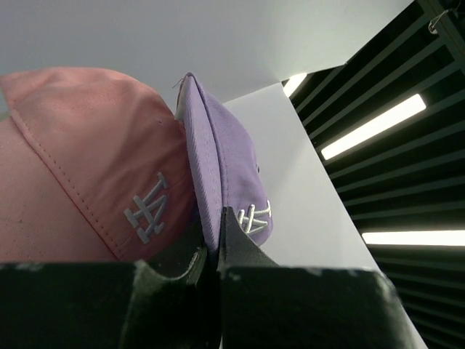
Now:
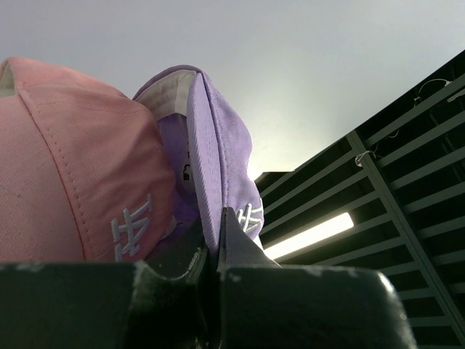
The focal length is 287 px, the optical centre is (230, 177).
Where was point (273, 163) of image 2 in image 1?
[318, 62]
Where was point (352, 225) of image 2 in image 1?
[424, 107]
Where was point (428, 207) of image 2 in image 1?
out of view
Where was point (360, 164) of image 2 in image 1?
[434, 31]
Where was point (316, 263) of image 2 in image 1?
[383, 153]
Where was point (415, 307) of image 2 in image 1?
out of view
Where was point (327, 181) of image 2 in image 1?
[392, 60]
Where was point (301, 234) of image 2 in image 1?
[365, 125]
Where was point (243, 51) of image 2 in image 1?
out of view
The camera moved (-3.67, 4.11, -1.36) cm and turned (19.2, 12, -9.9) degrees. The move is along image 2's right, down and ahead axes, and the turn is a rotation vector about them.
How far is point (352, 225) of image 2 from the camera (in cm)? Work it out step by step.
Match in image 1: (424, 107)
Lens distortion: small
With the camera's turn undone = (424, 107) rotated by (-19.2, -12, 9.9) degrees = (345, 232)
Parallax in x = 345 - 352 = -7 px, too small to triangulate
Estimated depth: about 199.4 cm
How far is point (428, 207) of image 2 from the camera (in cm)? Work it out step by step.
Match in image 1: out of view, so can't triangulate
Estimated depth: about 162.3 cm
